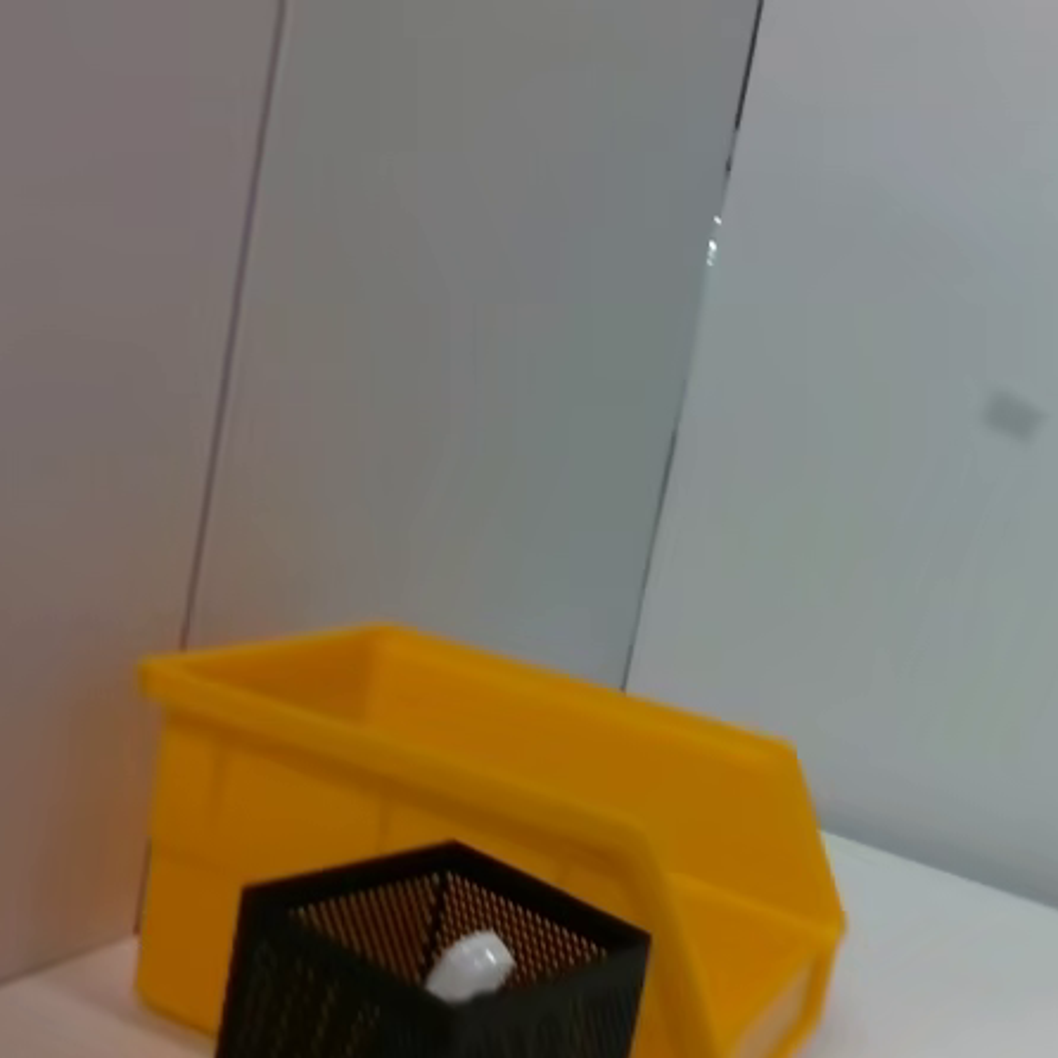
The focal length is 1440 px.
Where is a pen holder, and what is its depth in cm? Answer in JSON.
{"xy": [416, 1023], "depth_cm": 30.4}
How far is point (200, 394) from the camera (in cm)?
50.8
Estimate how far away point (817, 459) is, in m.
0.861
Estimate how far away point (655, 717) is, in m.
0.544
